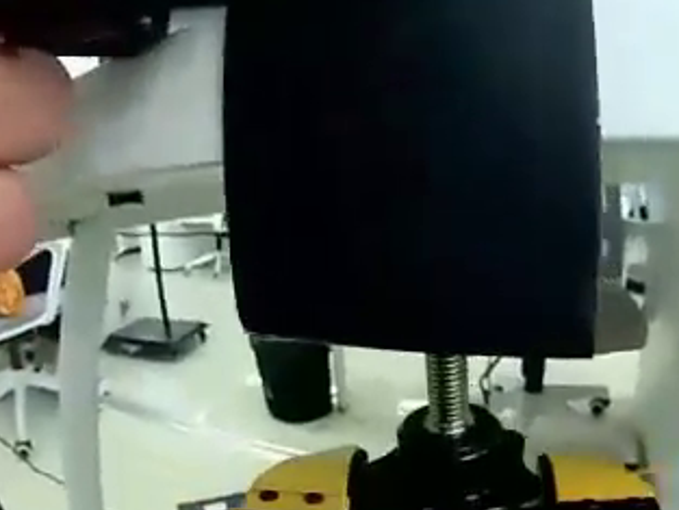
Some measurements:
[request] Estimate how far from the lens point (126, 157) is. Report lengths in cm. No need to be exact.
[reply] 8
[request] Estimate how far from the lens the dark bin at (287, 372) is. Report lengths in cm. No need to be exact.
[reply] 143
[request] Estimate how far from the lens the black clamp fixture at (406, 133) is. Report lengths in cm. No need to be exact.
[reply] 5
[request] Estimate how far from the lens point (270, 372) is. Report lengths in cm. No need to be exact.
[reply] 145
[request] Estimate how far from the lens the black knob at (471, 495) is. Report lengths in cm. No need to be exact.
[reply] 8
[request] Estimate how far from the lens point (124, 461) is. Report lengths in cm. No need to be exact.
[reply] 120
